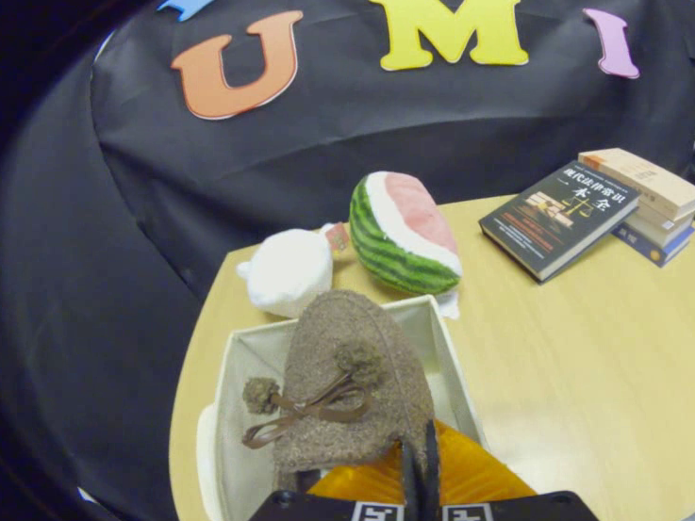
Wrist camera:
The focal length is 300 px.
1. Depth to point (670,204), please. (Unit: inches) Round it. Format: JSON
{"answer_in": 12}
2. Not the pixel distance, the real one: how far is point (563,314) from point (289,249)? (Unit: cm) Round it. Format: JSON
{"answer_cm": 42}
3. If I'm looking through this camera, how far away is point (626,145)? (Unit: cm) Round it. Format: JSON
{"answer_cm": 55}
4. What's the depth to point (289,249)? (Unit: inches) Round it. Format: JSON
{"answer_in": 18}
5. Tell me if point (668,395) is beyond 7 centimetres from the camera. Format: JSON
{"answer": true}
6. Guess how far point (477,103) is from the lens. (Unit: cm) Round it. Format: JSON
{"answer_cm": 57}
